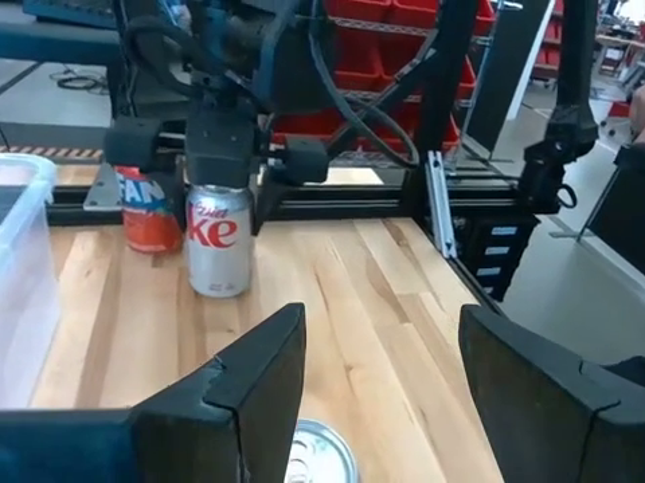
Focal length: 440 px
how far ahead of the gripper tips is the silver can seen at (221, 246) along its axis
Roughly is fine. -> Approx. 12 inches.
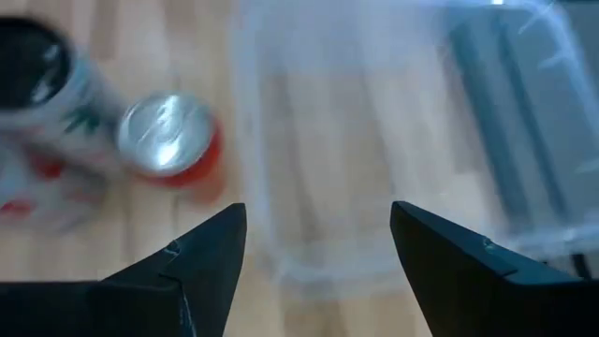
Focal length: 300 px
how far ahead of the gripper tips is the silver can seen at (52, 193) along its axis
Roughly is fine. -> Approx. 4 inches.
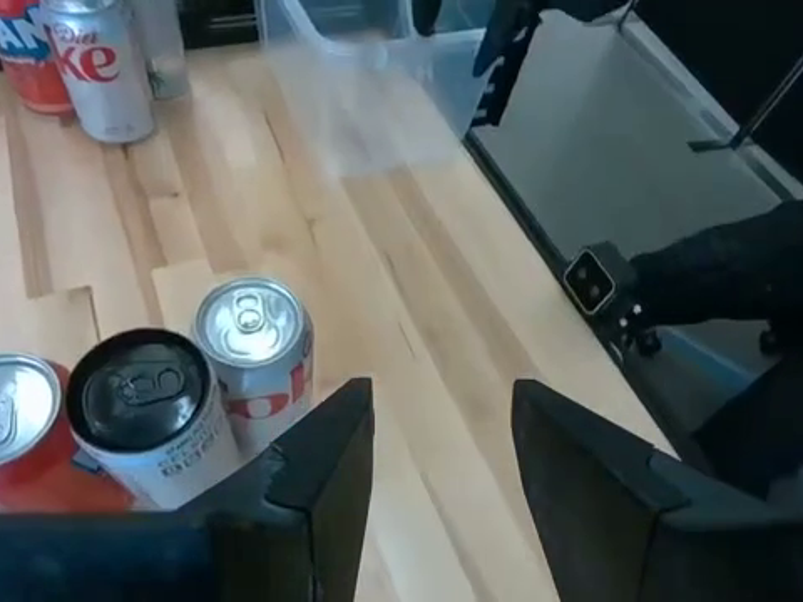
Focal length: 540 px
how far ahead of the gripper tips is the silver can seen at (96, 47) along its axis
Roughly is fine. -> Approx. 14 inches.
